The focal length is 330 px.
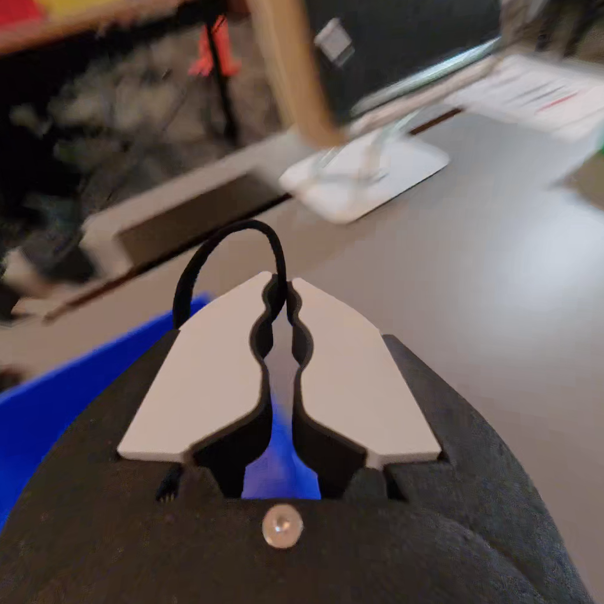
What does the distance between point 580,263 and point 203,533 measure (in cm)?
50.1

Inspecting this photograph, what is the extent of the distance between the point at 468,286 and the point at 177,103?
277.7cm

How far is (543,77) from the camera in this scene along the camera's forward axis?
2.265 feet

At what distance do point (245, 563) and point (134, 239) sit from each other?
0.52m

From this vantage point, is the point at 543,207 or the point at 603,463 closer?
the point at 603,463

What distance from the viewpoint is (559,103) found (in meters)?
0.62

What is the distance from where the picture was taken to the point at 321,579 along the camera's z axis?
4.5 cm

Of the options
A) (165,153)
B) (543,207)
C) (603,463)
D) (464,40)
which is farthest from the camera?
(165,153)

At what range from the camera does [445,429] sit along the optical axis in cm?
7.0

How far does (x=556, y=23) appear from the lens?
9.172ft

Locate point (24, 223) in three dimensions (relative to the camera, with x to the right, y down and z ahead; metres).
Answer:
(-1.443, -0.408, 1.651)

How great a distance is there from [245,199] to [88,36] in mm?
1343

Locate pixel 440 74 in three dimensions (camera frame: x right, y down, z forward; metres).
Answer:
(0.157, -0.261, 0.386)

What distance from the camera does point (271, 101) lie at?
2.34 meters

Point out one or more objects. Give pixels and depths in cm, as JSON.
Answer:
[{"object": "blue bin", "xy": [0, 461], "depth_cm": 25.6}]

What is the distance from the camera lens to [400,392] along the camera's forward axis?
0.254ft

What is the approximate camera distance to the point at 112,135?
2217mm
